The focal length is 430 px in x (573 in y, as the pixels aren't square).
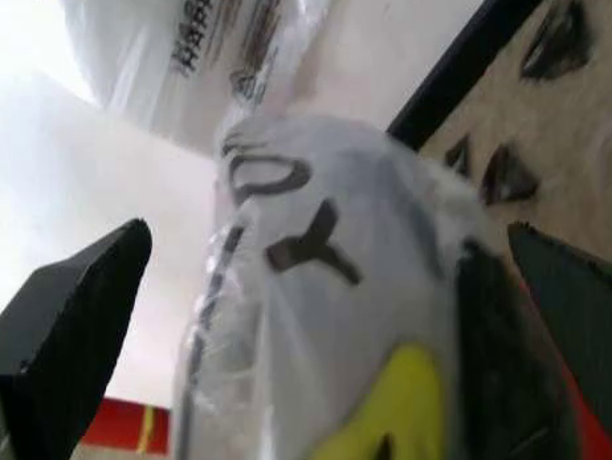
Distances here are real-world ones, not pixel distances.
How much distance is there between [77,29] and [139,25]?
2.00 inches

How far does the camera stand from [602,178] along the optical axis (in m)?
0.37

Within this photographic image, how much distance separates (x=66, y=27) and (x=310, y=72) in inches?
9.10

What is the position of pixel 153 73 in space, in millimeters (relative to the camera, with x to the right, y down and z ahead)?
(-140, -107, 383)

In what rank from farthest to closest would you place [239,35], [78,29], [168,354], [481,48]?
[168,354] > [481,48] > [239,35] > [78,29]

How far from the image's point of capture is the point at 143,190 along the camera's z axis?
535mm

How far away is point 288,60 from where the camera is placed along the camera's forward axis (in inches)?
16.93

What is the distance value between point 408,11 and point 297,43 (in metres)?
0.12

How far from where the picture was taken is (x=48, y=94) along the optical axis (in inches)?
17.11

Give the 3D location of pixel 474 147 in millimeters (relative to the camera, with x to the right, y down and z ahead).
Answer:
(184, -67, 479)

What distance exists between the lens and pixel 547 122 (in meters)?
0.42

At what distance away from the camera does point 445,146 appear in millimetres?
512

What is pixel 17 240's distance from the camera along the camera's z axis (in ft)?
1.85

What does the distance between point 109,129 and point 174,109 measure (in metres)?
0.12

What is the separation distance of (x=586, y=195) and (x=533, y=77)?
111mm

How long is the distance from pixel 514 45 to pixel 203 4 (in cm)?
32.1

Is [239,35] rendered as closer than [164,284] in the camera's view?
Yes

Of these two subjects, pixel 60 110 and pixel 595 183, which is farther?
pixel 60 110

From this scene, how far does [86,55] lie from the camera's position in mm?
360

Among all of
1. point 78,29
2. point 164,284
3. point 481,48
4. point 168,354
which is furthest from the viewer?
point 168,354

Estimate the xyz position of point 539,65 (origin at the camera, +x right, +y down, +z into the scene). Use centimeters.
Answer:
(22.9, -12.1, 43.2)

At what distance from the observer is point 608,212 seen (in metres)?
0.36

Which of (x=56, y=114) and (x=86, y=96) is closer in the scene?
(x=86, y=96)
